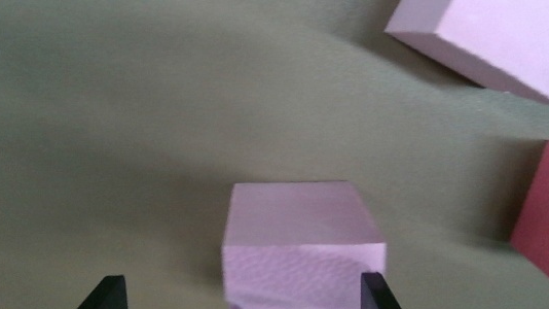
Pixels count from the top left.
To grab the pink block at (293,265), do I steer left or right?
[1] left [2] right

[2]

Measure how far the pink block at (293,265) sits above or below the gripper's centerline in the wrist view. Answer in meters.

Up 0.017 metres.

